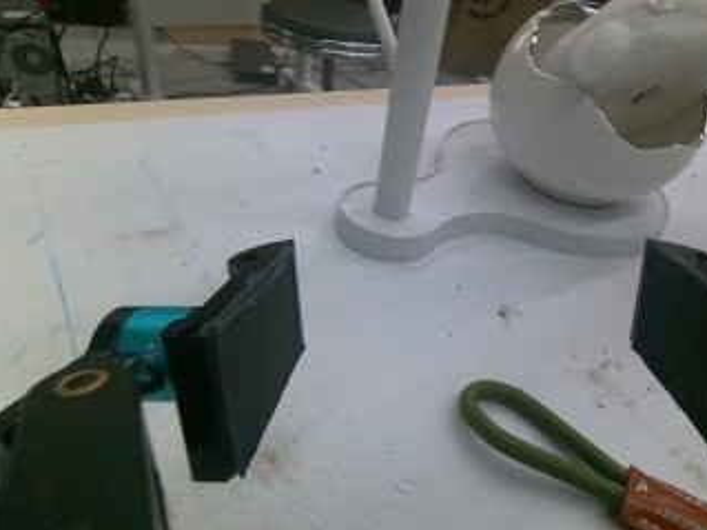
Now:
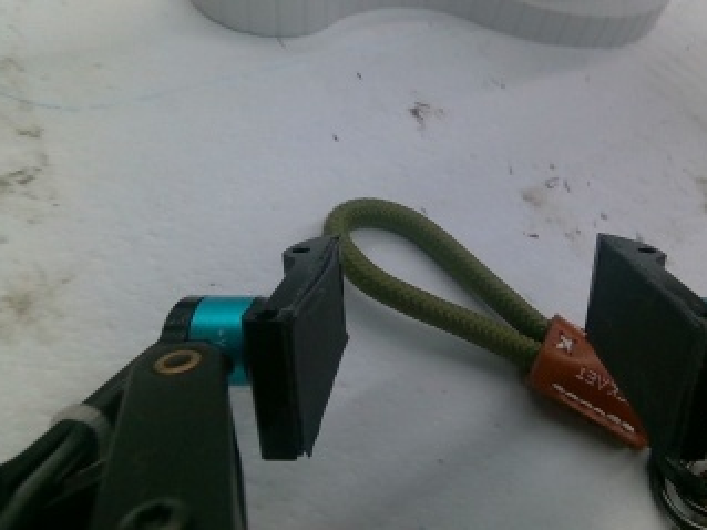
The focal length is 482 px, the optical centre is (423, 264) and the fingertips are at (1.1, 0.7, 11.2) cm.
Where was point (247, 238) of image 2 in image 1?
[404, 409]
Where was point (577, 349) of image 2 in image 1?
[653, 491]
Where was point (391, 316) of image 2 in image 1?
[512, 466]
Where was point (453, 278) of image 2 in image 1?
[549, 438]
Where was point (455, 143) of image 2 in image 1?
[533, 335]
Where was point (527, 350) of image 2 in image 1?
[615, 492]
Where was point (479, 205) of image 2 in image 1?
[558, 382]
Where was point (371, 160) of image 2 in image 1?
[478, 350]
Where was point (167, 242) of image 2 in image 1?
[353, 413]
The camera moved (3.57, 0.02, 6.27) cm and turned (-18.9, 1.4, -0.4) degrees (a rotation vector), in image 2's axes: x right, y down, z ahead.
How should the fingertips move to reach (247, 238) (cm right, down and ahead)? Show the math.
Same point in image 1: (404, 409)
Lens distortion: small
With the camera's turn undone = (404, 409) rotated by (18.9, -1.4, 0.4) degrees = (393, 246)
Disparity in x = 393 - 247 = 146 px
Pixels from centre = 393 - 423 = -30 px
Depth = (focal length · move right - pixels from centre · move ahead) / disparity = (482 · 3.57 - (-30) · 6.27) / 146 = (1720.74 - (-188.1)) / 146 = 1908.84 / 146 = 13.1 cm
Right of the camera = (x - centre x) · depth / focal length = (247 - 423) · 13.1 / 482 = -4.8 cm
Down from the camera = (y - centre y) · depth / focal length = (238 - 264) · 13.1 / 482 = -0.7 cm
From the fingertips = (right, down, depth) - fingertips = (-4.8, -0.7, 13.1) - (1.1, 0.7, 11.2) = (-5.9, -1.4, 1.9) cm
Would closing now pinch that exact spot? no
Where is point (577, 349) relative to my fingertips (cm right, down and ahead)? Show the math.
Same point in image 1: (653, 491)
Lens distortion: small
With the camera's turn undone = (653, 491) rotated by (18.9, -1.4, 0.4) degrees = (618, 317)
Disparity in x = 618 - 577 = 41 px
Pixels from centre = 618 - 423 = 195 px
Depth = (focal length · move right - pixels from centre · move ahead) / disparity = (482 · 3.57 - 195 · 6.27) / 41 = (1720.74 - 1222.65) / 41 = 498.09 / 41 = 12.1 cm
Right of the camera = (x - centre x) · depth / focal length = (577 - 423) · 12.1 / 482 = 3.9 cm
Down from the camera = (y - centre y) · depth / focal length = (349 - 264) · 12.1 / 482 = 2.1 cm
From the fingertips = (right, down, depth) - fingertips = (3.9, 2.1, 12.1) - (1.1, 0.7, 11.2) = (2.8, 1.4, 0.9) cm
Would closing now pinch that exact spot? maybe
